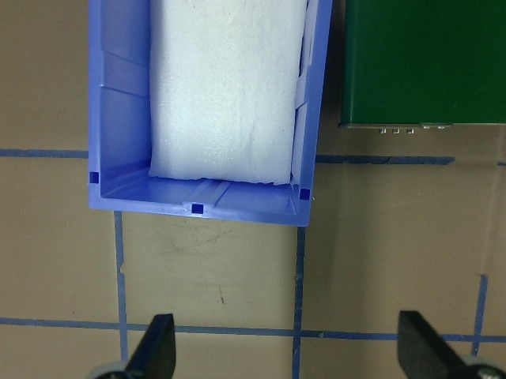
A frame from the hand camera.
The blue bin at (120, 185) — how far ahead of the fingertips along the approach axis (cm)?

20.8

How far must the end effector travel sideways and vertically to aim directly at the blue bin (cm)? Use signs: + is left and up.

(14.7, 3.9)

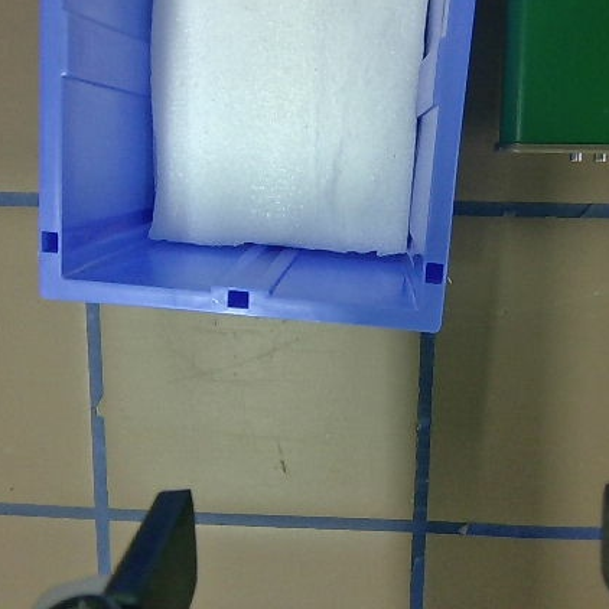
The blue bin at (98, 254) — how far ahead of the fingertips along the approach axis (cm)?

21.0

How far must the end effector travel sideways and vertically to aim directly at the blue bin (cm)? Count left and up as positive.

(14.7, 4.0)

